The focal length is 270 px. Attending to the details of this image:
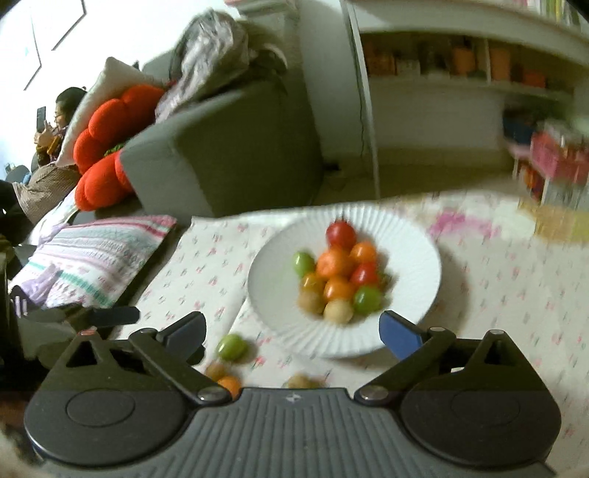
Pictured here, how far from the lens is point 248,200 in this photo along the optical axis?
0.575 m

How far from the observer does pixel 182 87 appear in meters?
0.551

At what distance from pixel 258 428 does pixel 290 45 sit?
3.436 ft

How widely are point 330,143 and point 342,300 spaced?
1050 millimetres

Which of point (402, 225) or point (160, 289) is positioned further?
point (160, 289)

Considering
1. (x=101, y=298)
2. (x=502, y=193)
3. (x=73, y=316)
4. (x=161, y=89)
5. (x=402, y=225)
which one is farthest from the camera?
(x=502, y=193)

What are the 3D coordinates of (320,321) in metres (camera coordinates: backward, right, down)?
(-0.269, 0.028, 0.072)

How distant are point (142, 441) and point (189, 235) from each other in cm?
46.0

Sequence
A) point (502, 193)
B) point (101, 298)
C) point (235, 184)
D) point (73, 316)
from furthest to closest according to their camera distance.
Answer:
point (502, 193) > point (235, 184) > point (101, 298) > point (73, 316)

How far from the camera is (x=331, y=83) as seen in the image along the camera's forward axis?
3.190 feet

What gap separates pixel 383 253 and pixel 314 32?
1.012 metres

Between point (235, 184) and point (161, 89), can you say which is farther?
point (161, 89)

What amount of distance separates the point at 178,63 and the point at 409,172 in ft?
3.430

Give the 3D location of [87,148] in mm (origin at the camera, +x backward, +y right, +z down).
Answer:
(-569, -579, -288)

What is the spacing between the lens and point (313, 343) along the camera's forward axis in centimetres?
23.5

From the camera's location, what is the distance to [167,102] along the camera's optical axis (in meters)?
0.575

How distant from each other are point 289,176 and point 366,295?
0.602 meters

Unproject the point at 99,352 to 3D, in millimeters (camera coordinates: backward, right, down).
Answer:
(-62, -57, 30)

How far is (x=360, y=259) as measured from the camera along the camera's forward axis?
0.989ft

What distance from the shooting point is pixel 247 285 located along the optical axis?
29.9 cm

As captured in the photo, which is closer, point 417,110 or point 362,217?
point 362,217

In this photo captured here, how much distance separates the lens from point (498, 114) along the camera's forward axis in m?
0.856

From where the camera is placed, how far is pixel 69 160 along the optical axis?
23.81 inches
